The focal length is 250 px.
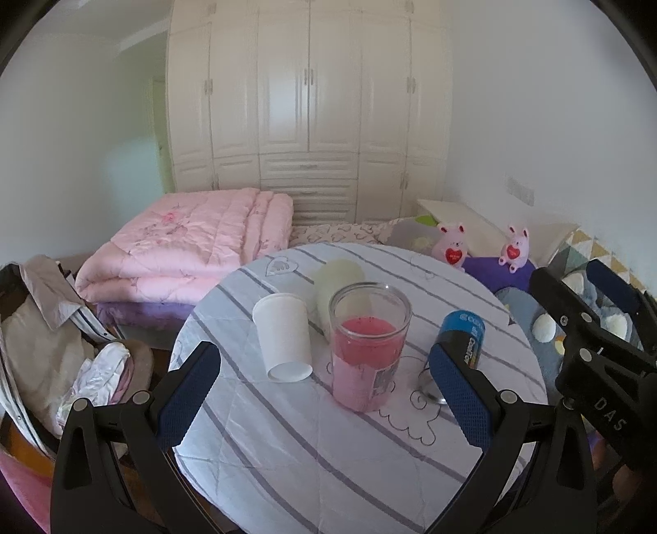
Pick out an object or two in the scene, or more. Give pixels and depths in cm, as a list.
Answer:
- striped round table (288, 444): 20.9 cm
- white paper cup (283, 337): 27.4 cm

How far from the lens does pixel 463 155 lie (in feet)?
5.241

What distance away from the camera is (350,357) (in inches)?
7.70

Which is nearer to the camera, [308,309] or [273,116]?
[308,309]

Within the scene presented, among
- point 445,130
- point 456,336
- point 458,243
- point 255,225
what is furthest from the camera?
point 445,130

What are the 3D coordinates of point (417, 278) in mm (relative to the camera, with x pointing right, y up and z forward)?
(179, -15, 458)

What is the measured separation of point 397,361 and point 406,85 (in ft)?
6.912

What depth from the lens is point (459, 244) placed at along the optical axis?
2.278ft

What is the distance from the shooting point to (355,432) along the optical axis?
0.222 metres

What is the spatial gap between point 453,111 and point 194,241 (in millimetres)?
2105

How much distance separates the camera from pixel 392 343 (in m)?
0.186

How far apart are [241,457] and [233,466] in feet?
0.044

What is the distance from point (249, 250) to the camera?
97.3cm

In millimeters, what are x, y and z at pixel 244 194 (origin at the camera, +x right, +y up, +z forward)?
(-466, 456, 1417)

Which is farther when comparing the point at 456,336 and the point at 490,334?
the point at 490,334

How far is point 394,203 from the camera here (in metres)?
2.058

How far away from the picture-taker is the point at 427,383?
242 mm

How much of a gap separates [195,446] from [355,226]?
1.597 m
